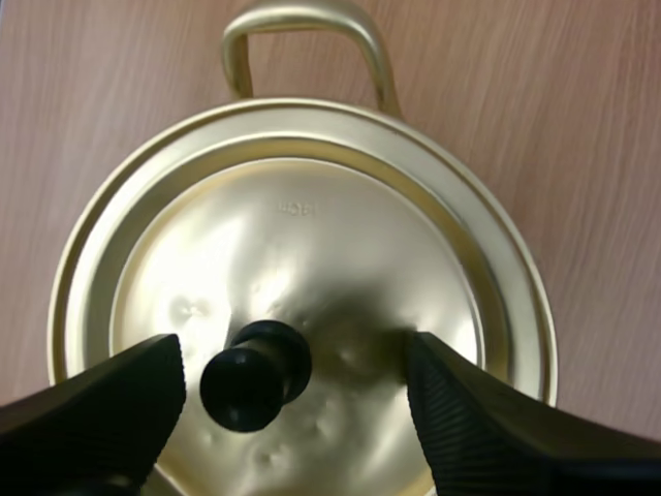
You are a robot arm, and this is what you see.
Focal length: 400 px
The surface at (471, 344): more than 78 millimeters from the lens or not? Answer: yes
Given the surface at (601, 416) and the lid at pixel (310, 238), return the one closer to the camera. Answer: The nearer one is the lid at pixel (310, 238).
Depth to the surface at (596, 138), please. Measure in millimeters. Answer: That's 178 millimeters.
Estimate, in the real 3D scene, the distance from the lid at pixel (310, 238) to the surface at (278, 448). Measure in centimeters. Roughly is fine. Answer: Estimated: 7 centimeters.
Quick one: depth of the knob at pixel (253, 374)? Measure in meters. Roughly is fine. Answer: The knob at pixel (253, 374) sits about 0.11 meters away.
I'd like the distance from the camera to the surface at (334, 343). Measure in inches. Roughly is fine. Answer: The surface at (334, 343) sits about 5 inches away.
